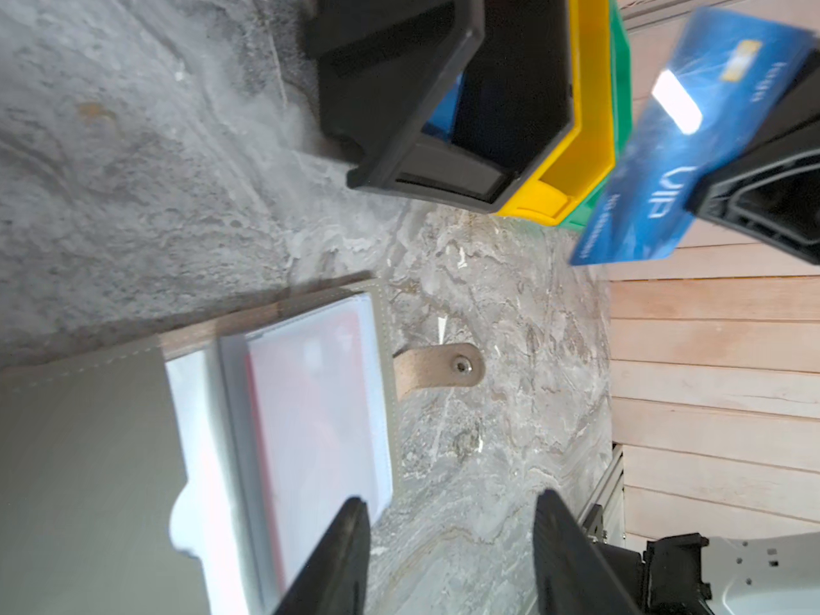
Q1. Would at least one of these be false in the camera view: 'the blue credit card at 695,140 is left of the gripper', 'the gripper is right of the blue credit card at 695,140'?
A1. Yes

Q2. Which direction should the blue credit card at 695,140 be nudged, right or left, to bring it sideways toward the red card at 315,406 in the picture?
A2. Left

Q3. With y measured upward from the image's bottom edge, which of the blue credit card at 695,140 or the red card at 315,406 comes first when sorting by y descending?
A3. The blue credit card

